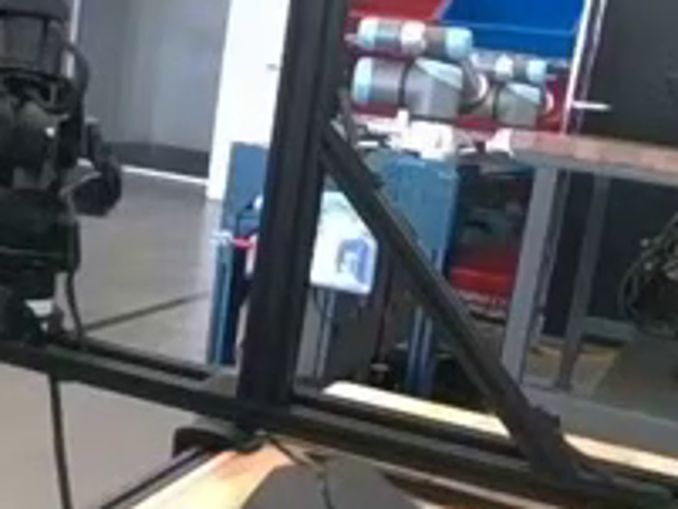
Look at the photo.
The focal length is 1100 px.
How far is the spot at pixel (500, 150) away from the spot at pixel (544, 48)? I need it in metres. Digits only. 1.21
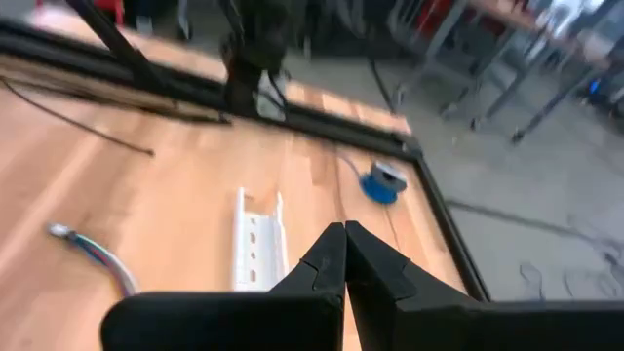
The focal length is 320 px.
How far is the spot at pixel (491, 187) away from the spot at pixel (263, 58)? I need it in metres. Digits only. 2.50
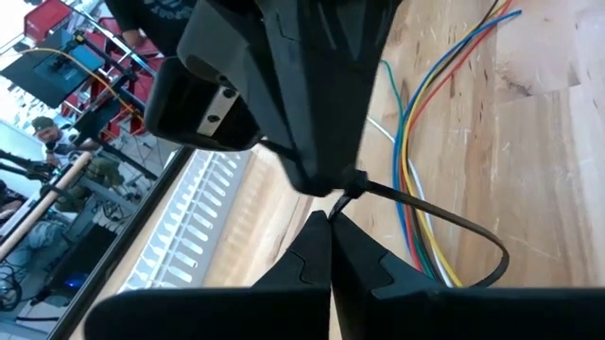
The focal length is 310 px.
How far is the spot at pixel (507, 81) away from the spot at pixel (6, 109)? I need it in metres. Digits only. 3.48
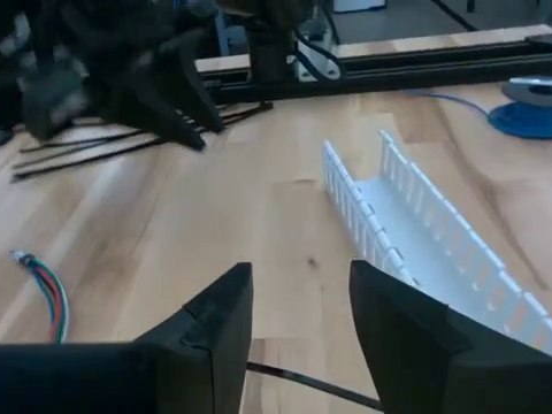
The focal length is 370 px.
How far is the spot at pixel (261, 160) away from the spot at pixel (39, 340)? I need it in metres. Digits only. 0.23
